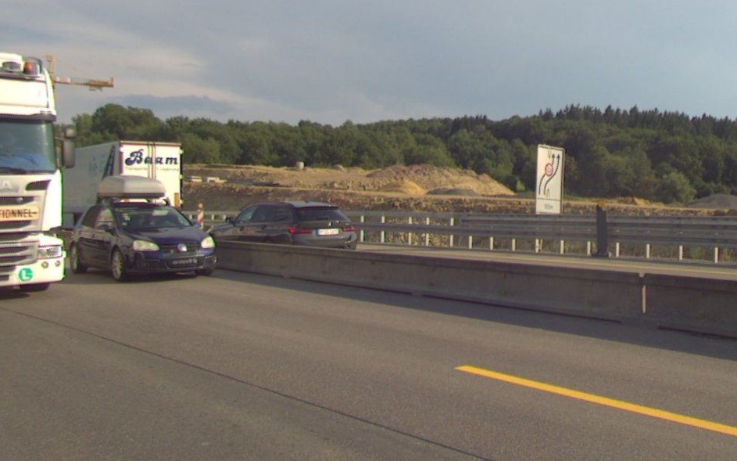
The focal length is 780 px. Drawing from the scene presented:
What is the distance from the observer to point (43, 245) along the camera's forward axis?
13065 mm

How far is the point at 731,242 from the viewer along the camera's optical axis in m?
17.3

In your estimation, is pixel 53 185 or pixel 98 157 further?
pixel 98 157

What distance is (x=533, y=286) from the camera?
9932 millimetres

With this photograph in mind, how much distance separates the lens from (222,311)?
10970mm

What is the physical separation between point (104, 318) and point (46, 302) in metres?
2.31

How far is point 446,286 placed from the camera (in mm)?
11375

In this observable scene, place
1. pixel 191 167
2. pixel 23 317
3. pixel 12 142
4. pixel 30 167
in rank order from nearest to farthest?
pixel 23 317 → pixel 30 167 → pixel 12 142 → pixel 191 167

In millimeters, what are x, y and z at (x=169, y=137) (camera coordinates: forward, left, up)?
(33441, 7977, 3762)

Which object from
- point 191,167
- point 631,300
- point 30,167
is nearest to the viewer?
point 631,300

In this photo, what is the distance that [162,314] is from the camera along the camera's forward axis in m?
10.8

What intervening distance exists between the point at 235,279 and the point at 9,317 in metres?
5.26

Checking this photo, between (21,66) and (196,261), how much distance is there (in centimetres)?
461

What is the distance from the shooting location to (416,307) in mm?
10836

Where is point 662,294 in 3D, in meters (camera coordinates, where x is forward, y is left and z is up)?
(8.32, -3.26, -0.71)

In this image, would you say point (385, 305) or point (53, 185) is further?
point (53, 185)

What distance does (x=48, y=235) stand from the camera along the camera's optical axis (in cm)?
1323

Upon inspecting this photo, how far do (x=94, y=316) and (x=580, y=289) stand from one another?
6.23 meters

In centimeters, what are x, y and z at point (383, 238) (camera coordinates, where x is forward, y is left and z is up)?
(1578, -34, -14)

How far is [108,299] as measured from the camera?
12679 millimetres

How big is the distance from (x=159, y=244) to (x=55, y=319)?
5.27 metres

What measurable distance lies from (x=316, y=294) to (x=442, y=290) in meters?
2.32

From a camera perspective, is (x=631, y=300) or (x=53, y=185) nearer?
(x=631, y=300)
